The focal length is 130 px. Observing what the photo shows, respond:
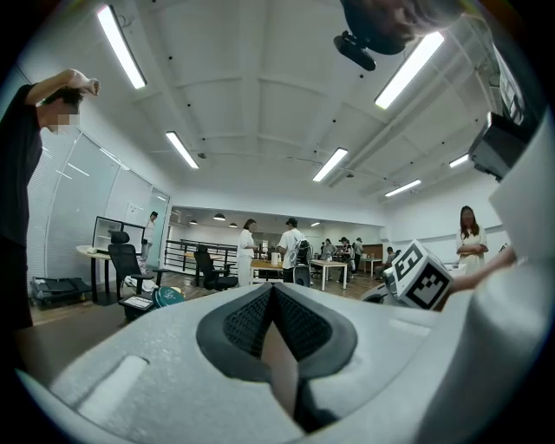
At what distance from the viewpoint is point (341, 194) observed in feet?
15.06

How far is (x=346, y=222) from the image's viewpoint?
4414 millimetres

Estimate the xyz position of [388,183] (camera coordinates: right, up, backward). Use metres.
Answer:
(3.815, 1.215, -3.483)

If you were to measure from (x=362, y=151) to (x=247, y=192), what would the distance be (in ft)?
11.40

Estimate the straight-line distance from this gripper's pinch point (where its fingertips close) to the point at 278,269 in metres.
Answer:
2.65

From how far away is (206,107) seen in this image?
6.812 ft

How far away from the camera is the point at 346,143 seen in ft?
9.07

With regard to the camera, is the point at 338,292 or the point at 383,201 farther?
the point at 383,201

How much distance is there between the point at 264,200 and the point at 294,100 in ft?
9.24

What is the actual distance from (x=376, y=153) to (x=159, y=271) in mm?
5069

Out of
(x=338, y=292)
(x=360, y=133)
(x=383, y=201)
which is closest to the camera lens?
(x=360, y=133)

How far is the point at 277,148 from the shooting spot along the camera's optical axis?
10.965ft

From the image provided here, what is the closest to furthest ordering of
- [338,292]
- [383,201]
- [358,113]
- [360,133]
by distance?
[358,113]
[360,133]
[338,292]
[383,201]

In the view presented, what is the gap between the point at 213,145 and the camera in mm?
3206

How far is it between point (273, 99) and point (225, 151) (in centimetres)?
208.0

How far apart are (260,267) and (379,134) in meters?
3.87

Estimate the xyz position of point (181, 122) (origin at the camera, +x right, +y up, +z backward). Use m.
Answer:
(-2.100, 2.198, -2.183)

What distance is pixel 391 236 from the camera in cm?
446.4

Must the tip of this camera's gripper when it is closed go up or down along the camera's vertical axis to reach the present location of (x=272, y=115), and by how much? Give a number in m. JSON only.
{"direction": "up", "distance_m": 2.288}

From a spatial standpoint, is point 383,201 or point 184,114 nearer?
point 184,114

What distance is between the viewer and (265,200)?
412.4cm

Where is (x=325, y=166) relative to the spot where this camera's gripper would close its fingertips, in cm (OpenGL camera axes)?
(106.9, 117.2, -245.1)

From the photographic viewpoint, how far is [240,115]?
237.7cm

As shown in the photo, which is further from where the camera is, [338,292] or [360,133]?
[338,292]

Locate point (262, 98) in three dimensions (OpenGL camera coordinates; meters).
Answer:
(-0.237, 2.344, -1.988)

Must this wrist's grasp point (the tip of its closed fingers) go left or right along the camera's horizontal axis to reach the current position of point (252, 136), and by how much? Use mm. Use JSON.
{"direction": "left", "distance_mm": 560}

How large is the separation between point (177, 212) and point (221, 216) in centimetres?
232.0
